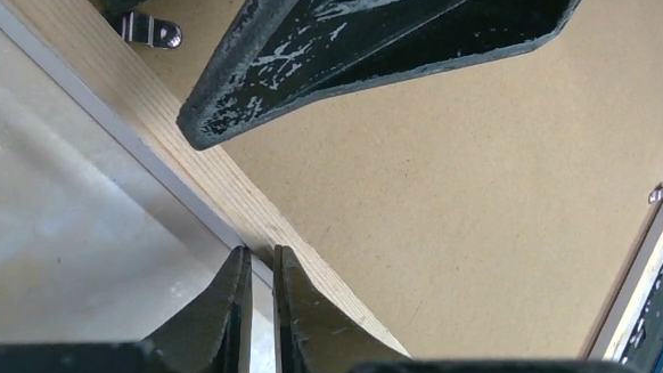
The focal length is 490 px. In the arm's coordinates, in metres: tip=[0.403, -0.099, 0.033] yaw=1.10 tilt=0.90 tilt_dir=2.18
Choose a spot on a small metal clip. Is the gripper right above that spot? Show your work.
Small metal clip: at (141, 30)
Spot straight below the gripper: (260, 259)
Gap right in the picture ≈ -0.033 m
Gap up in the picture ≈ 0.065 m
Picture right, in the arm's axes = (cos(yaw), sin(yaw)) = (cos(1.10), sin(1.10)) = (0.454, 0.891)
Picture up, in the arm's axes = (-sin(yaw), cos(yaw)) = (-0.891, 0.454)
Move = gap right · picture right + gap up · picture up = -0.033 · (0.454, 0.891) + 0.065 · (-0.891, 0.454) = (-0.073, 0.000) m
New position = tip + move = (0.403, -0.099) + (-0.073, 0.000) = (0.330, -0.099) m
Length of the move = √((-0.073)² + 0.000²) = 0.073 m
Lined up (within 0.02 m)? 0.073 ≥ 0.02, so no
